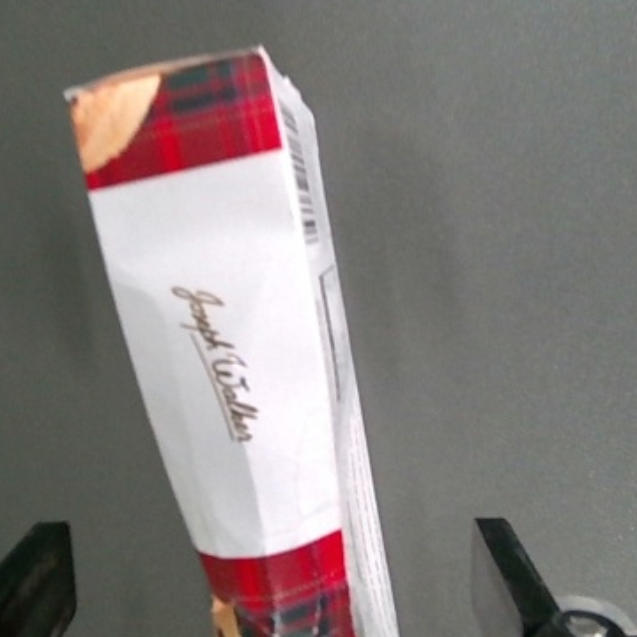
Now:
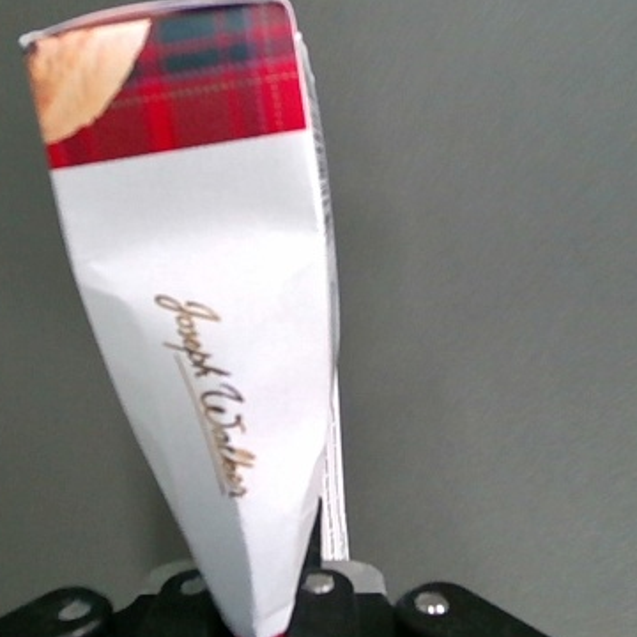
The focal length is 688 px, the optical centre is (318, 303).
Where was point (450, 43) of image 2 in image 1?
[556, 26]
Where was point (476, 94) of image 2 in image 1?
[579, 78]
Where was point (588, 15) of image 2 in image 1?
out of view
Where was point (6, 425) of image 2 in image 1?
[80, 390]
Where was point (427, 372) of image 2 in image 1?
[513, 352]
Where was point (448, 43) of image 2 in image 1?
[554, 26]
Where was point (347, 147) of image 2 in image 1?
[447, 125]
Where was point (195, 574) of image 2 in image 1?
on the gripper
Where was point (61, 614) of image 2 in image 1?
on the gripper
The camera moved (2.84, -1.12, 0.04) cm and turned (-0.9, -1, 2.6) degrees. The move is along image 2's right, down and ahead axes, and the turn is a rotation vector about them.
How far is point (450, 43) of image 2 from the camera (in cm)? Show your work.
Same point in image 1: (556, 26)
Lens distortion: small
With the camera's turn undone = (556, 26) rotated by (0.9, 1, -2.6) degrees = (558, 1)
Parallax in x = 558 - 450 = 108 px
Pixels from centre = 558 - 318 = 240 px
Depth = (focal length * move right - pixels from centre * move ahead) / parallax = (688 * 2.84 - 240 * 0.04) / 108 = (1953.92 - 9.6) / 108 = 1944.32 / 108 = 18.0 cm
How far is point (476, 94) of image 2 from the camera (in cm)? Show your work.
Same point in image 1: (579, 78)
Lens distortion: small
With the camera's turn undone = (579, 78) rotated by (0.9, 1, -2.6) degrees = (583, 52)
Parallax in x = 583 - 476 = 107 px
Pixels from centre = 583 - 318 = 265 px
Depth = (focal length * move right - pixels from centre * move ahead) / parallax = (688 * 2.84 - 265 * 0.04) / 107 = (1953.92 - 10.6) / 107 = 1943.32 / 107 = 18.2 cm
